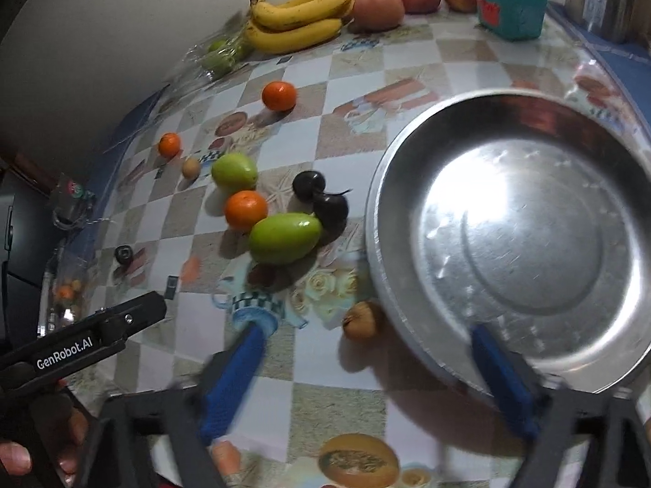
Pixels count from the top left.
**Question:** To bring the small brown fruit at (363, 320) to the metal pan at (523, 226), should the robot move it toward the left or the right side of the image?
**Answer:** right

**Question:** As the frame is displayed, does the small brown fruit at (363, 320) sit down or up from the metal pan at (523, 226)?
**Answer:** down

**Question:** Is the measured width of the small brown fruit at (363, 320) below 40 millimeters? Yes or no?
**Answer:** Yes.

